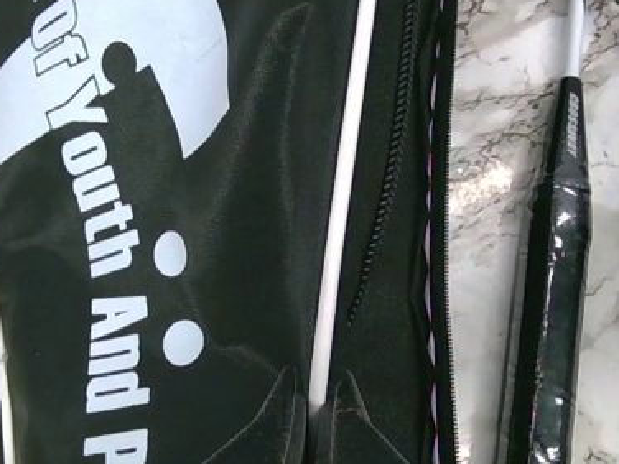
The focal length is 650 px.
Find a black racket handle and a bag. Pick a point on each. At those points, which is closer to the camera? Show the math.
Black racket handle: pixel (535, 436), depth ≈ 23.3 cm
Bag: pixel (170, 102), depth ≈ 17.6 cm
Comparison: 17.6 < 23.3
Closer to the camera: bag
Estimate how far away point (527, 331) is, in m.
0.24
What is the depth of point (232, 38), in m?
0.17
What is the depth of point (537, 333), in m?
0.24
